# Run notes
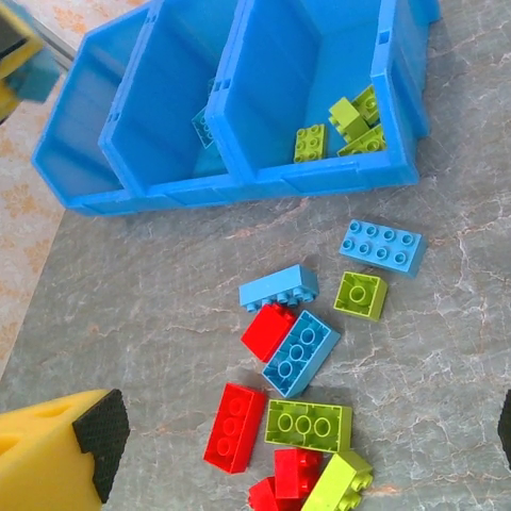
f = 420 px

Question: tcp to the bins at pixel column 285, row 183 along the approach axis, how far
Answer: Still 291 millimetres.

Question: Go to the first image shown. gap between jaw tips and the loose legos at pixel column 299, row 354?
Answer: Distance is 255 millimetres.

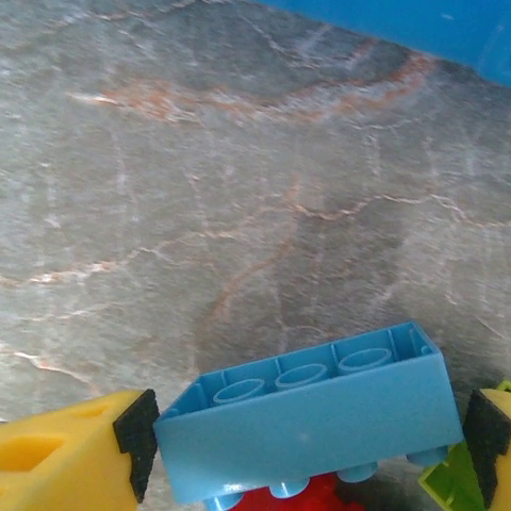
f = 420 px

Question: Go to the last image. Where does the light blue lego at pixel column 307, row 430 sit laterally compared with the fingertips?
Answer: About 1 millimetre left.

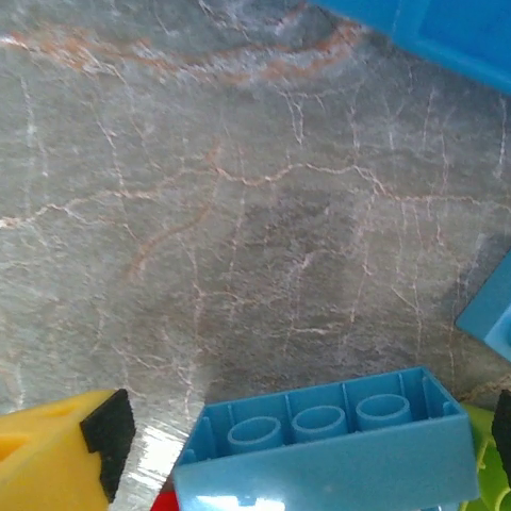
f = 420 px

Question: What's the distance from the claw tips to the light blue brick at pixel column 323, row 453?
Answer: Around 11 millimetres, I'd say.

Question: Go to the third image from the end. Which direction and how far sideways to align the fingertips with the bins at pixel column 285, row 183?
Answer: That's 23 millimetres left.

